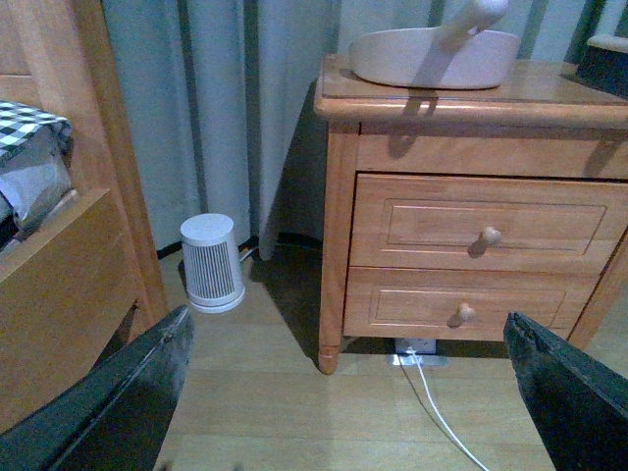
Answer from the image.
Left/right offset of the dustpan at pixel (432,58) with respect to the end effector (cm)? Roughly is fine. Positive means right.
13
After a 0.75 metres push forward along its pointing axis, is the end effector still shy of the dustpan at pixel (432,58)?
Nope.
